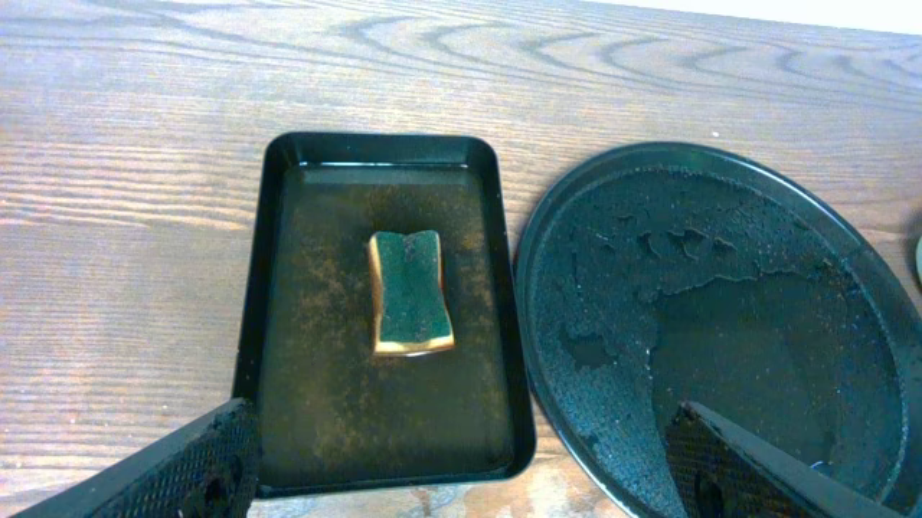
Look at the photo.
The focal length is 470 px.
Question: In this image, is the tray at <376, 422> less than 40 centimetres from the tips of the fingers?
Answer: yes

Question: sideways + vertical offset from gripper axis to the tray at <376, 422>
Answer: left: 6.0 centimetres, down: 16.7 centimetres

